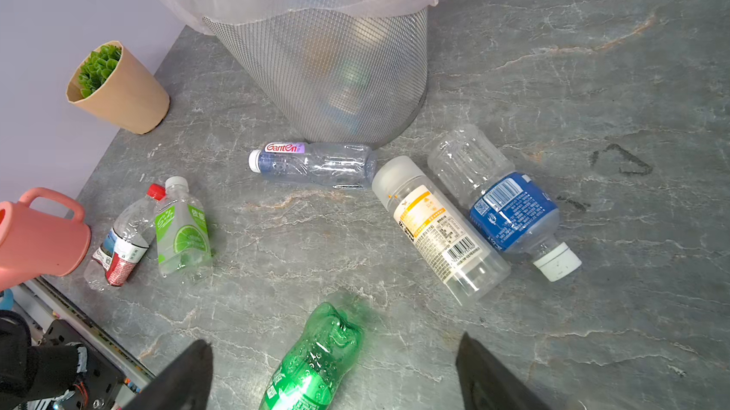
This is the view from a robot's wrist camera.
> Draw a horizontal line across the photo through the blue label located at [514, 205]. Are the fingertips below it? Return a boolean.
true
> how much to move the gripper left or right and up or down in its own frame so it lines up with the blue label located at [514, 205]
16.7 cm to the right; 4.2 cm down
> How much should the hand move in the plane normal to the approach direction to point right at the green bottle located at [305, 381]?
2.5 cm to the left; 18.3 cm down
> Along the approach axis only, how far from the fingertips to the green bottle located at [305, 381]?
approximately 10.5 cm
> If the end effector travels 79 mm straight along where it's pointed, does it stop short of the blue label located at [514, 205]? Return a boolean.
true
